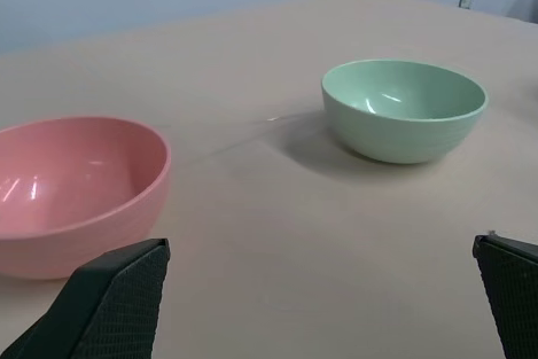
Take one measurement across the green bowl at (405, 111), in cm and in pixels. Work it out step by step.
Actual size ≈ 12.0 cm
Edges: (325, 111), (483, 111)
Size in the image = 483 - 325 = 158 px
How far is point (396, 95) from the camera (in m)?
0.419
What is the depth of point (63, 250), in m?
0.223
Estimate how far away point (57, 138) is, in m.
0.312
